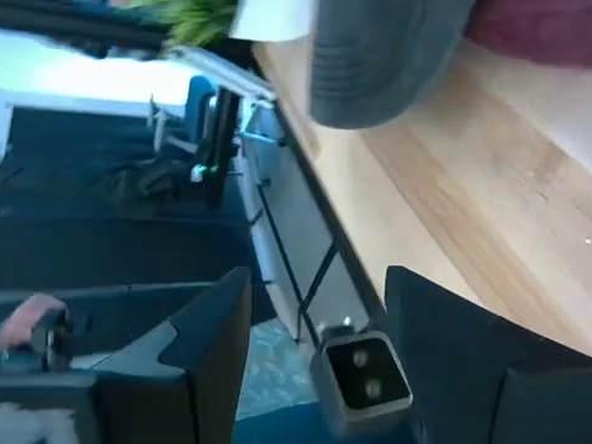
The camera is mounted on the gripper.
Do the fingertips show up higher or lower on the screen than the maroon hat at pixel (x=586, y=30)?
Lower.

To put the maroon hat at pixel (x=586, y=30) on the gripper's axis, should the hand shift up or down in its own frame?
Up.

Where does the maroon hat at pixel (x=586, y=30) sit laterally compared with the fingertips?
9.8 centimetres to the right.

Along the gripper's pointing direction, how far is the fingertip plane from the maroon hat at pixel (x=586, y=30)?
6.4 centimetres.

